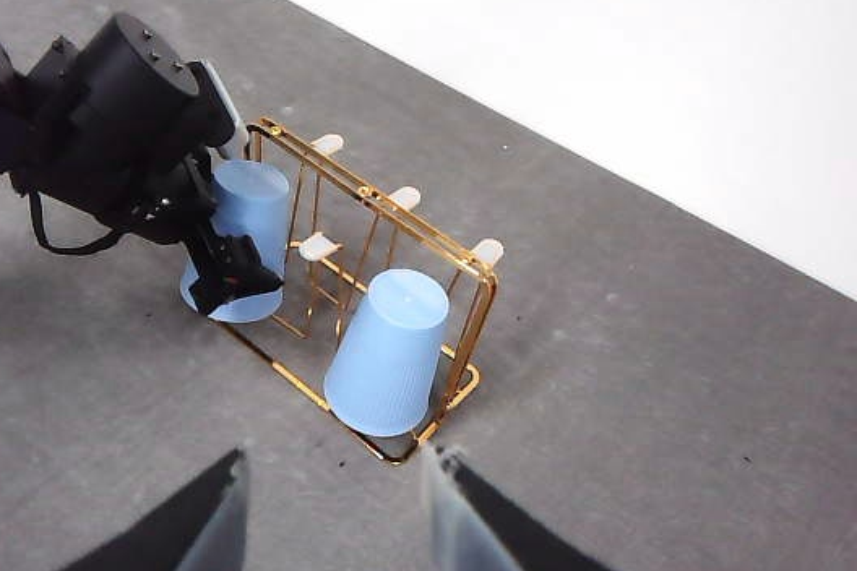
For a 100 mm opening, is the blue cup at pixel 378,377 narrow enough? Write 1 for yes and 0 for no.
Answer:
1
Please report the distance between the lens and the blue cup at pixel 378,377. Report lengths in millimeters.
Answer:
497
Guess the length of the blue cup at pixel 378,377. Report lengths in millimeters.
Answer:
125
